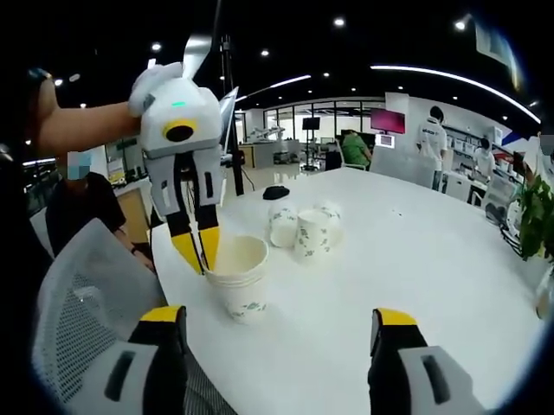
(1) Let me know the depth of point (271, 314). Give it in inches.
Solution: 8.9 inches
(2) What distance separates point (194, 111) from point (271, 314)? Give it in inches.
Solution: 9.8 inches
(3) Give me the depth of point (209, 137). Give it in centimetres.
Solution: 14.7 centimetres
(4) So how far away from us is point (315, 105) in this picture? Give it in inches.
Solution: 181.1 inches
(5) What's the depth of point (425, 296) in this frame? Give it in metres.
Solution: 0.212 metres
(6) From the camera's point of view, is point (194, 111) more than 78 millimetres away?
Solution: Yes
